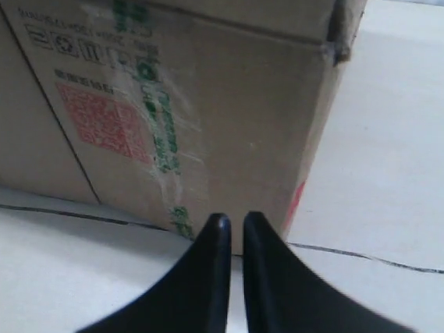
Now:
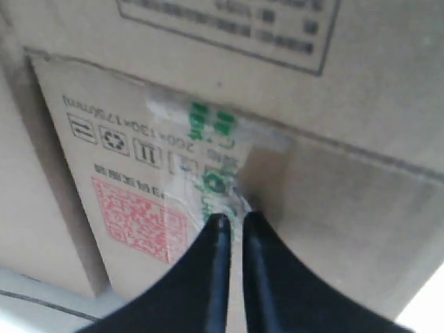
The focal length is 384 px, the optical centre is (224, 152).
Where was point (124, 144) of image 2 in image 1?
[72, 46]
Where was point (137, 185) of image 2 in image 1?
[91, 85]
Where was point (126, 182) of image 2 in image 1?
[82, 82]
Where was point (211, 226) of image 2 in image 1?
on the gripper
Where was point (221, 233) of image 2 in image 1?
on the gripper
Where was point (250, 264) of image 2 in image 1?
on the gripper
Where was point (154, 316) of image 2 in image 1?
on the gripper
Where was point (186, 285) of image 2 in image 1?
on the gripper
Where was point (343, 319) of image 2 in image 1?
on the gripper
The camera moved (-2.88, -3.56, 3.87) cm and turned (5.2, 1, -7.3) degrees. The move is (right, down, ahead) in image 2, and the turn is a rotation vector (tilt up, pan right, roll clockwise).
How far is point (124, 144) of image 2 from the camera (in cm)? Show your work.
Match in image 1: (72, 46)
Lens distortion: small
With the camera's turn undone = (72, 46) rotated by (-5.2, -1, 7.3) degrees = (80, 64)
Parallax in y = 64 - 144 = -80 px
Pixels from centre = 64 - 152 = -88 px
Depth = (focal length · move down - pixels from centre · move ahead) / parallax = (384 · (-3.56) - (-88) · 3.87) / (-80) = (-1367.04 - (-340.56)) / (-80) = -1026.48 / (-80) = 12.8 cm
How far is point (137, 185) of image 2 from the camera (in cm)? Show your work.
Match in image 1: (91, 85)
Lens distortion: small
With the camera's turn undone = (91, 85) rotated by (-5.2, -1, 7.3) degrees = (93, 103)
Parallax in y = 103 - 185 = -82 px
Pixels from centre = 103 - 152 = -49 px
Depth = (focal length · move down - pixels from centre · move ahead) / parallax = (384 · (-3.56) - (-49) · 3.87) / (-82) = (-1367.04 - (-189.63)) / (-82) = -1177.41 / (-82) = 14.4 cm
